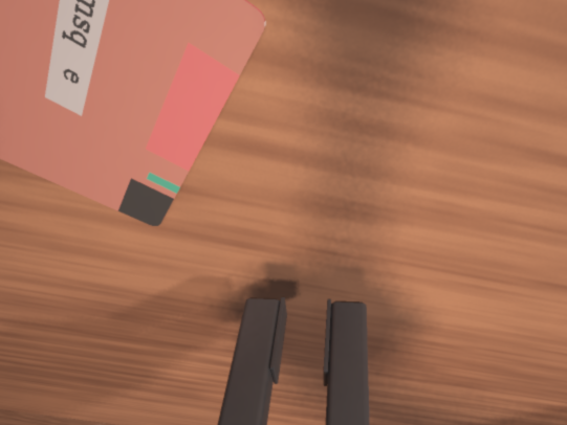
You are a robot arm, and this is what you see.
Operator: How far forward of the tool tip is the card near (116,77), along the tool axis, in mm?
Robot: Estimated 24 millimeters.
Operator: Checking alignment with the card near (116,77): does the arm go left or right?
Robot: Left!
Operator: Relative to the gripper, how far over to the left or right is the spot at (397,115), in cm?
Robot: My estimate is 2.6 centimeters to the right.
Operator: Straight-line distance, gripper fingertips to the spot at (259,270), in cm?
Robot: Roughly 3.1 centimeters.
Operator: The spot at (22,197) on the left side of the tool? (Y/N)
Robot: Y
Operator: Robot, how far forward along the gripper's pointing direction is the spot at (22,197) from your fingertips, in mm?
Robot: Close to 24 millimeters.
